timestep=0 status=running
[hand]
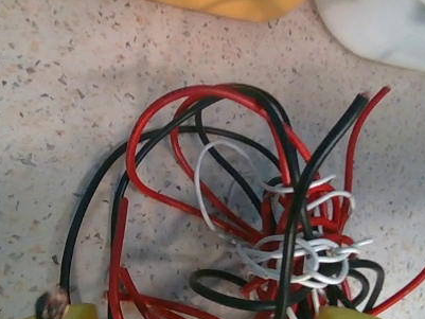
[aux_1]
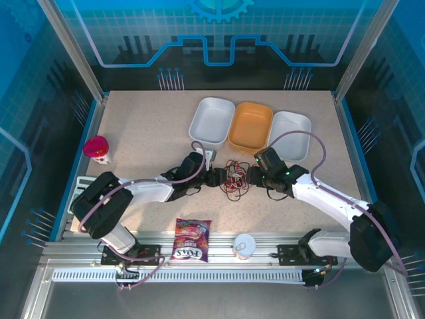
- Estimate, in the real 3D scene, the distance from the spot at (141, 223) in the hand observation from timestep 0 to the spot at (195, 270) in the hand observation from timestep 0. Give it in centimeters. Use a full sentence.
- The distance of the spot at (141, 223) in the hand observation from timestep 0 from the spot at (195, 270) in the hand observation from timestep 0 is about 3.0 centimeters.
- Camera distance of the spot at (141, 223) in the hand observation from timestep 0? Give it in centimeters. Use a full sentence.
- The distance between the lens and the spot at (141, 223) in the hand observation from timestep 0 is 16.5 centimeters.
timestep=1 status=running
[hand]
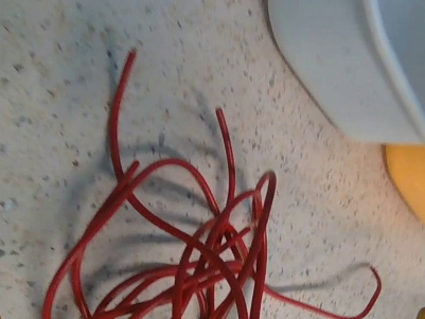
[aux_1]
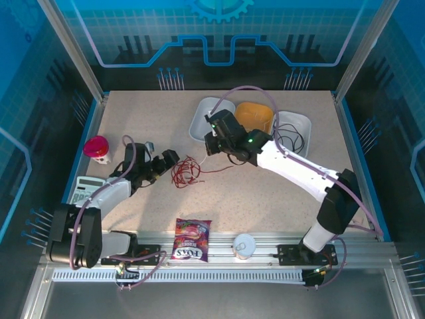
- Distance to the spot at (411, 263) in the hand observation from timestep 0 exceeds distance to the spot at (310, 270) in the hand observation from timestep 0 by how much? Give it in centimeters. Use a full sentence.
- The additional distance from the camera to the spot at (411, 263) in the hand observation from timestep 0, beyond the spot at (310, 270) in the hand observation from timestep 0, is 11.5 centimeters.
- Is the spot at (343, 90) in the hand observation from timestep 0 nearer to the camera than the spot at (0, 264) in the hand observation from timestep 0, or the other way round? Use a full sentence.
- The spot at (0, 264) in the hand observation from timestep 0 and the spot at (343, 90) in the hand observation from timestep 0 differ in depth, and the closer of them is the spot at (0, 264) in the hand observation from timestep 0.
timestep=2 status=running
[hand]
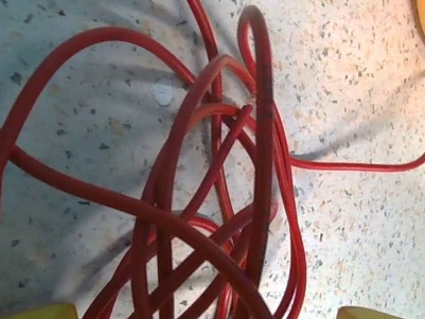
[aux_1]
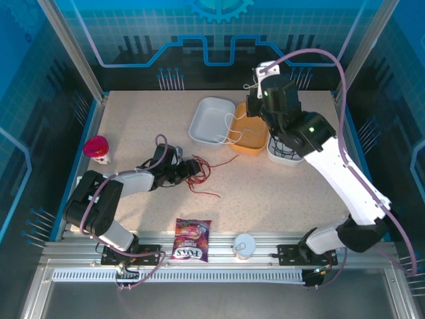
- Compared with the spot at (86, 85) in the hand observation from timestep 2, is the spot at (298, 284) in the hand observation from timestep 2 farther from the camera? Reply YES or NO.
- YES.
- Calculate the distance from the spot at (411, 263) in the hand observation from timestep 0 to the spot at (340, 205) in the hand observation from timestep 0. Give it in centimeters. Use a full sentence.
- Measured point to point, the spot at (411, 263) in the hand observation from timestep 0 and the spot at (340, 205) in the hand observation from timestep 0 are 11.9 centimeters apart.
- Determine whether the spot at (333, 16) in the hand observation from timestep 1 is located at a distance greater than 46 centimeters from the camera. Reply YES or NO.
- NO.
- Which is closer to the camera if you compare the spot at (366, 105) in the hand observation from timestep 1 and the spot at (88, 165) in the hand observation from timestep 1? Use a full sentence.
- Measured from the camera, the closer of the spot at (366, 105) in the hand observation from timestep 1 and the spot at (88, 165) in the hand observation from timestep 1 is the spot at (88, 165) in the hand observation from timestep 1.
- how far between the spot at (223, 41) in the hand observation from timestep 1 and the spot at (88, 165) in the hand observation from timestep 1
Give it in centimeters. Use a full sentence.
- The segment joining the spot at (223, 41) in the hand observation from timestep 1 and the spot at (88, 165) in the hand observation from timestep 1 has a length of 9.6 centimeters.
